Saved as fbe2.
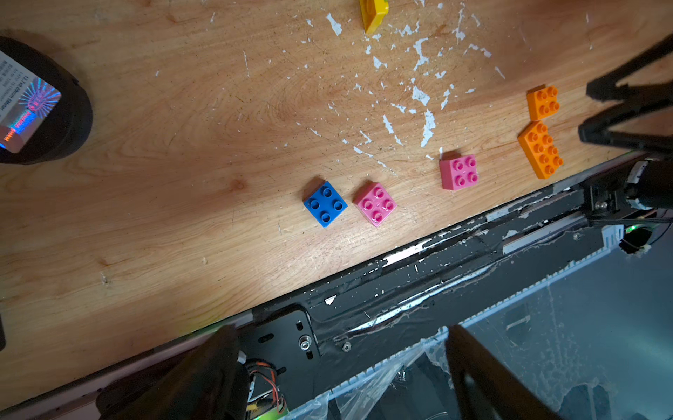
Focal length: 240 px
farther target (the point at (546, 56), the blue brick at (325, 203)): The point at (546, 56).
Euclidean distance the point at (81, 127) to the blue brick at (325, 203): 203mm.
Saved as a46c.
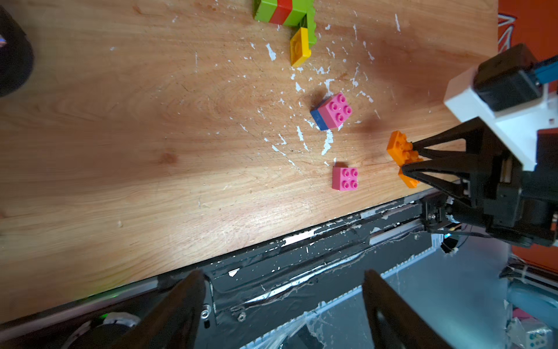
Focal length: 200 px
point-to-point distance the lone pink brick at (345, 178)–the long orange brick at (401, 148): 83mm.
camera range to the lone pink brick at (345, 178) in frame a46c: 285mm.
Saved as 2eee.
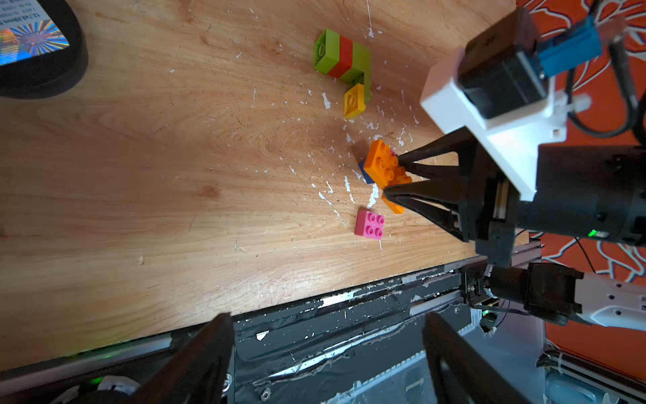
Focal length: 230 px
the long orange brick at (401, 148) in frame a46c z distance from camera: 267mm.
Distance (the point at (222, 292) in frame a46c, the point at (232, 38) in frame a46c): 289mm.
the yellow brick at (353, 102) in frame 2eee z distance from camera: 295mm.
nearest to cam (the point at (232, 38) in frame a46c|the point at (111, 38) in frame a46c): The point at (111, 38) in frame a46c.
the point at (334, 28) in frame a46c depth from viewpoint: 290mm.
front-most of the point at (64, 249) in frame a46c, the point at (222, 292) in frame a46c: The point at (64, 249) in frame a46c.
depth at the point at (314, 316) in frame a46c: 297mm.
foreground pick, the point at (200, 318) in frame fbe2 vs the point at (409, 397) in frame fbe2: The point at (200, 318) in frame fbe2.
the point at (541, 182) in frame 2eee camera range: 154mm.
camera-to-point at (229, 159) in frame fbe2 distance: 223mm.
